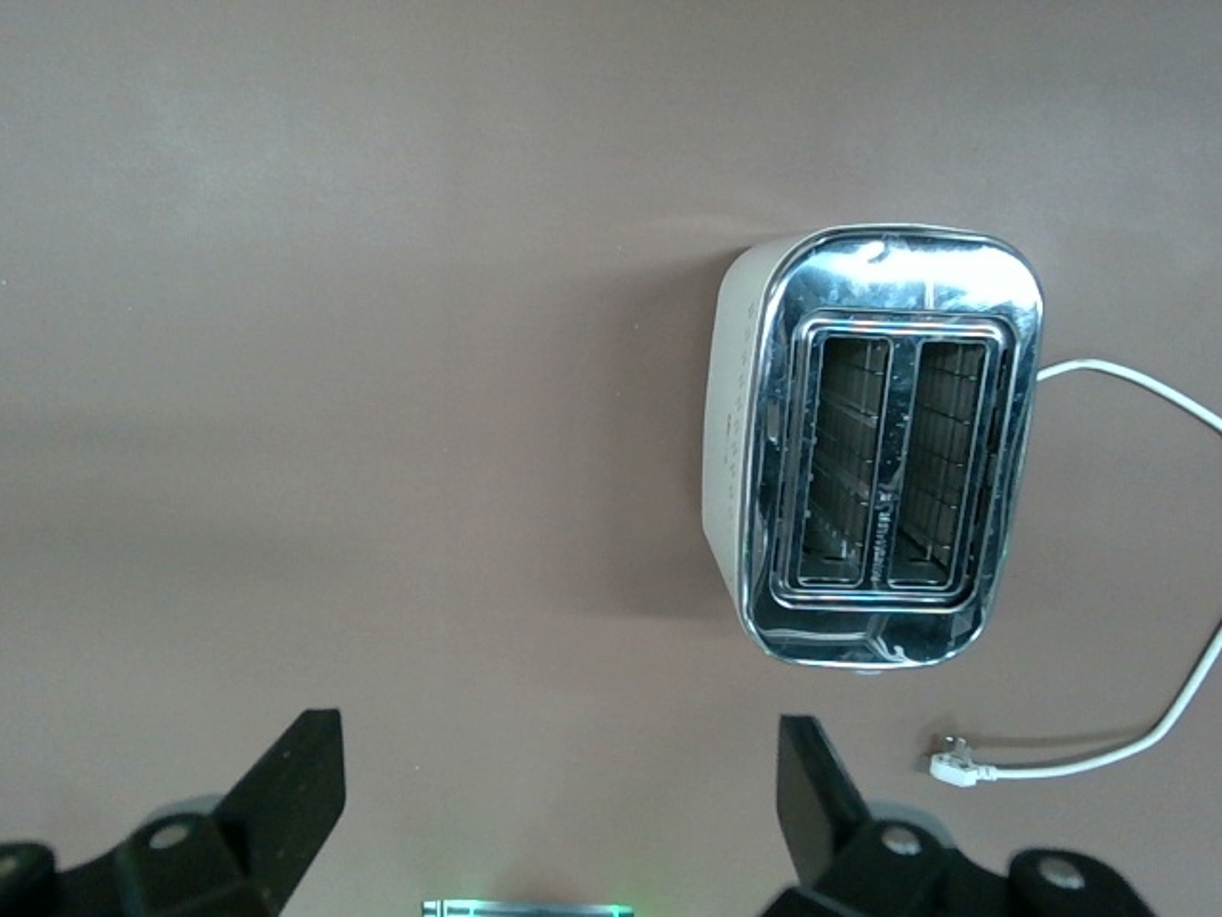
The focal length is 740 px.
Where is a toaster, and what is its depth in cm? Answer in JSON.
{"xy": [871, 367], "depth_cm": 40.0}
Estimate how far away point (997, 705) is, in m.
0.64
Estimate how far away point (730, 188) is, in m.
0.53
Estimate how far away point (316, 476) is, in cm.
57.6
